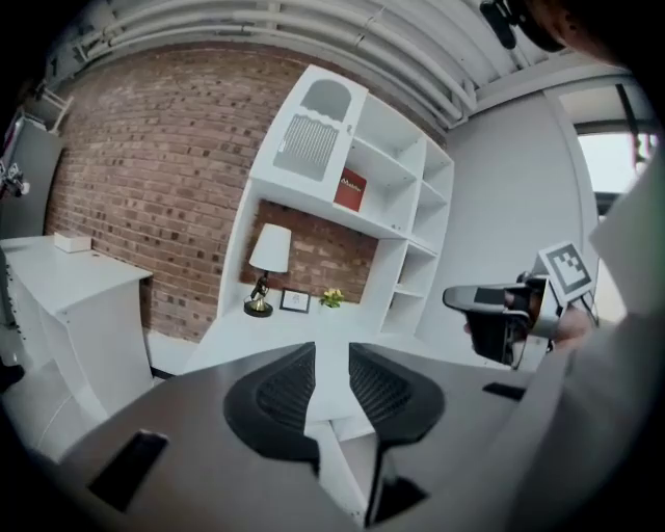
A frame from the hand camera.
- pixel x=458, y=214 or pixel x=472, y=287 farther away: Pixel x=458, y=214.
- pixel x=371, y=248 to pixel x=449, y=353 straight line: 96 cm.
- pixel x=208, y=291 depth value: 72 cm.
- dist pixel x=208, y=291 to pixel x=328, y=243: 73 cm.
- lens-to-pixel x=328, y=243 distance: 90 cm.
